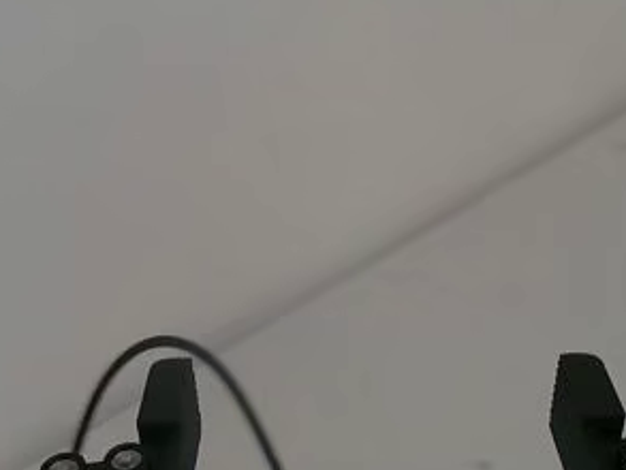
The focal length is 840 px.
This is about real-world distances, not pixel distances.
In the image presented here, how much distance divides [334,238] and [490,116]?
5.43 inches

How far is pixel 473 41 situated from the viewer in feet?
1.779

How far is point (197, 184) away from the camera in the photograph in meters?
0.484

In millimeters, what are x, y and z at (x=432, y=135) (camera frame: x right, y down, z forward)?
(78, -64, 551)

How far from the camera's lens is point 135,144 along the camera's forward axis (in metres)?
0.458

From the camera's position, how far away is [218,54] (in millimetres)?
462

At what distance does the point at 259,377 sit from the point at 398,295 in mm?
94

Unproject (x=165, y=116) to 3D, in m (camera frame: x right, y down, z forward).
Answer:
(-0.079, -0.063, 0.460)

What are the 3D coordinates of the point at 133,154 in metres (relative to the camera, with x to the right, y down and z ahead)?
(-0.096, -0.043, 0.460)

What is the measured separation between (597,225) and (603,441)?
1.212ft

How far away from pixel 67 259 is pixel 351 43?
0.666ft

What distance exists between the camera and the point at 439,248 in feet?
1.706

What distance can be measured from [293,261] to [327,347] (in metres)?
0.081

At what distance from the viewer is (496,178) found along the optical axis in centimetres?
58.5

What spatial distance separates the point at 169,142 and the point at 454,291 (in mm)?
179

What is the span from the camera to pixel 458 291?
1.562ft

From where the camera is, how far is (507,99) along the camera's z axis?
22.58 inches

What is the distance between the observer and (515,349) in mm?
420
